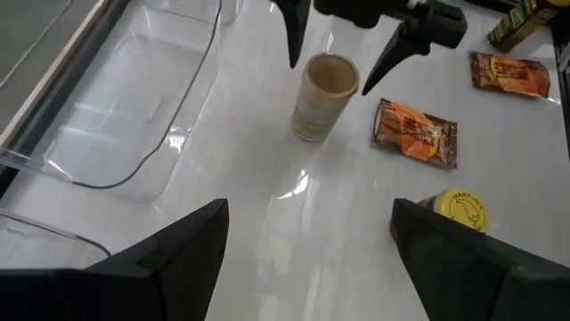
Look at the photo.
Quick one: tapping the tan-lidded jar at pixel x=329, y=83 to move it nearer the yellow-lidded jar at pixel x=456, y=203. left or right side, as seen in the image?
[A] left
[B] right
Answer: A
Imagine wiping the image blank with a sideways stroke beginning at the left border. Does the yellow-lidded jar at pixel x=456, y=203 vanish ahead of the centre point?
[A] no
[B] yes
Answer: A
